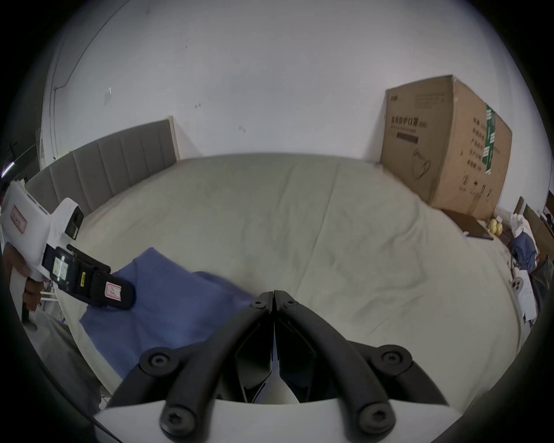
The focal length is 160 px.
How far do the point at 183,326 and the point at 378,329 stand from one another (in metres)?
0.254

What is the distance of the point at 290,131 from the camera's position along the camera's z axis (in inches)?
36.67

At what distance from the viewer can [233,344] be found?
54 millimetres

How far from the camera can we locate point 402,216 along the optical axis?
0.367 meters

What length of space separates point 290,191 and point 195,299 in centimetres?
38.2

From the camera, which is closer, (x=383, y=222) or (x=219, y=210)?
(x=383, y=222)

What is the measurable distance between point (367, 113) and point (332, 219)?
884mm

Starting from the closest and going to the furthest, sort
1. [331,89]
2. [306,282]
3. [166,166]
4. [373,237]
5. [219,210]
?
[306,282] < [373,237] < [219,210] < [331,89] < [166,166]

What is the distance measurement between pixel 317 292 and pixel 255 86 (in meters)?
1.119

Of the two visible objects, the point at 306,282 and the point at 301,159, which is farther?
the point at 301,159

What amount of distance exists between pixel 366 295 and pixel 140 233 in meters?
0.511

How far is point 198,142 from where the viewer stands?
1056mm

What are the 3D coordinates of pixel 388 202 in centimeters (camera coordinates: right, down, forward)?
(34.4, -6.0, 43.0)

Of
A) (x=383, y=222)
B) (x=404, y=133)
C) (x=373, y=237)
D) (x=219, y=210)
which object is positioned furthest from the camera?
(x=404, y=133)

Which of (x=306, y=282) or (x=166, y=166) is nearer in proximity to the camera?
(x=306, y=282)

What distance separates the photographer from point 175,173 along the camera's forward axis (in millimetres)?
763

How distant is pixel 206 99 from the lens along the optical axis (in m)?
0.863

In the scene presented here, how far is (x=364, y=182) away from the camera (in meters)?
0.555

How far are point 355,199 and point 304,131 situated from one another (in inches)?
27.03

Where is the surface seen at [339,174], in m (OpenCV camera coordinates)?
(0.260, -0.199, 0.630)

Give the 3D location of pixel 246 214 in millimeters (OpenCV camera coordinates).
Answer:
(-72, -18, 386)

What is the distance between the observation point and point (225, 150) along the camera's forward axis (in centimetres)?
107.0

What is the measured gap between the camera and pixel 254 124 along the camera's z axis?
93.5 cm
